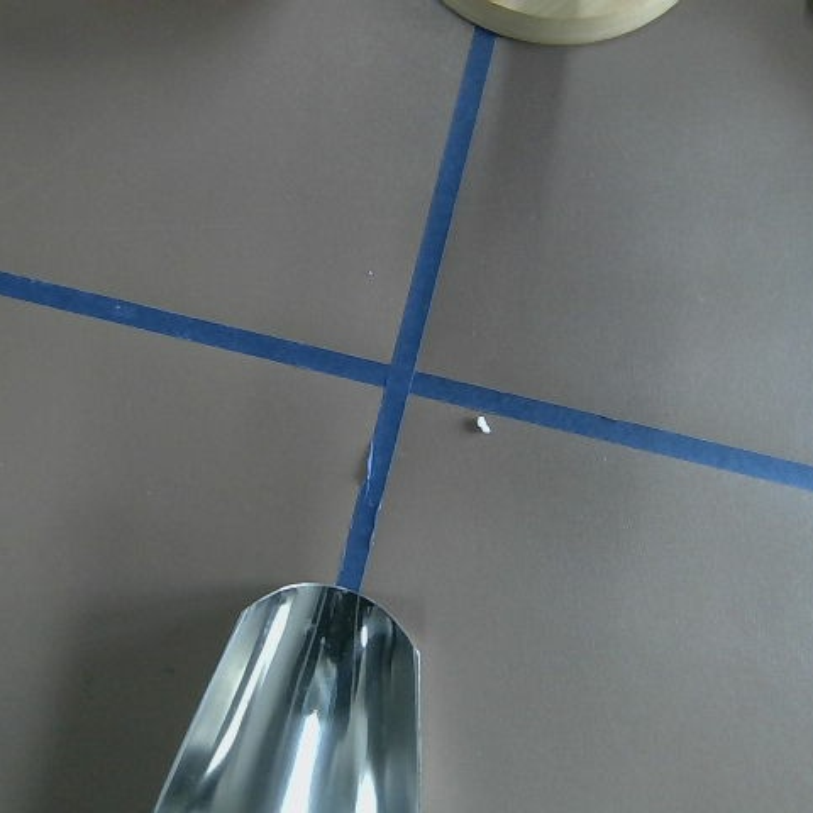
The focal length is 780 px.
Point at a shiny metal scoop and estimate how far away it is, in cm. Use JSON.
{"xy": [304, 727], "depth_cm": 30.0}
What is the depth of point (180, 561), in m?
0.322
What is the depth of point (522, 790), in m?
0.312
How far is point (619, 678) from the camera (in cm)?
31.5
